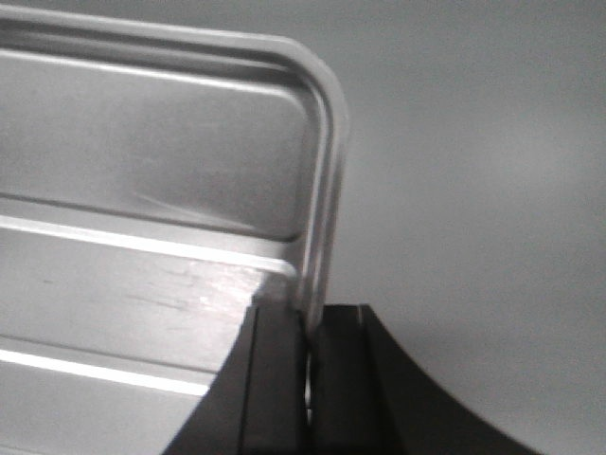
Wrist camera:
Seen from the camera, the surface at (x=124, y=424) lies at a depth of 148 millimeters.
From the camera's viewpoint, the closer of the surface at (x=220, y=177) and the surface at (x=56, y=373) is the surface at (x=220, y=177).
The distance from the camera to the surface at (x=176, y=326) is 143 millimeters.
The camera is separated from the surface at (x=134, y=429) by 148 millimeters.
